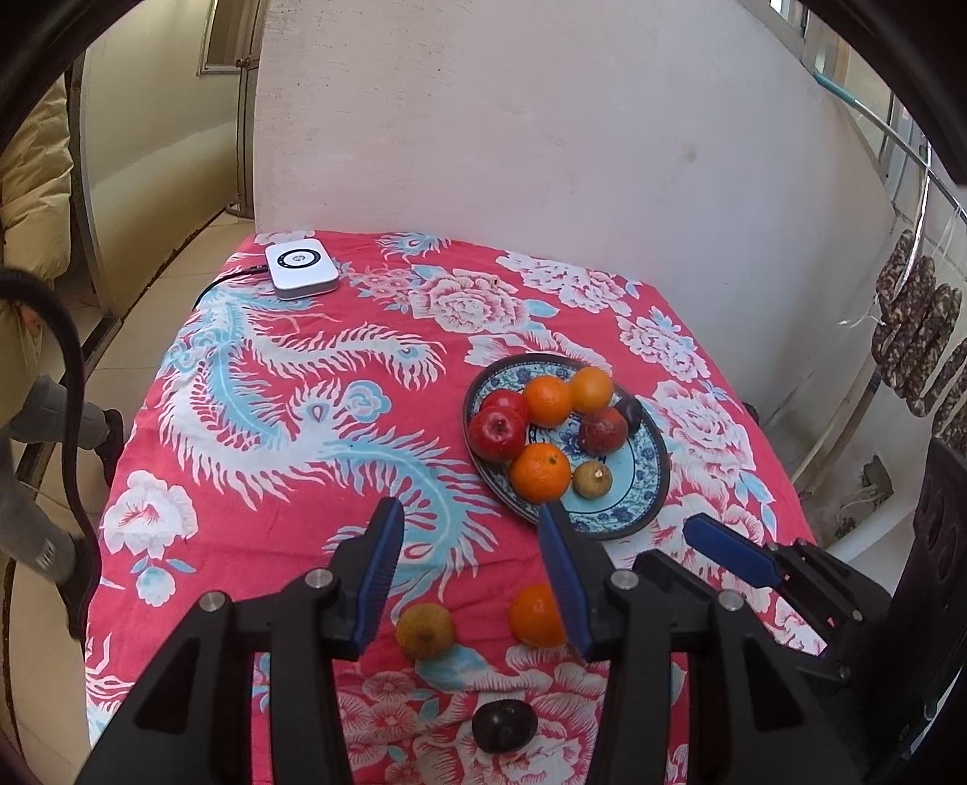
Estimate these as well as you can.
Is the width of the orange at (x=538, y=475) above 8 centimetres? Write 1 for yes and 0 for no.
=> 0
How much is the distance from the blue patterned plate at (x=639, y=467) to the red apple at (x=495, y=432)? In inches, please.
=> approx 4.8 inches
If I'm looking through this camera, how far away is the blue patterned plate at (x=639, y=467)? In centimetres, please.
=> Maybe 23.8 centimetres.
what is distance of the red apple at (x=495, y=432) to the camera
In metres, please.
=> Somewhere near 0.186 metres.
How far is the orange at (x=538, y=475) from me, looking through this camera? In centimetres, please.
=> Maybe 18.7 centimetres.
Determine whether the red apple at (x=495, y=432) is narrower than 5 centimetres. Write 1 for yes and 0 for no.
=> 1
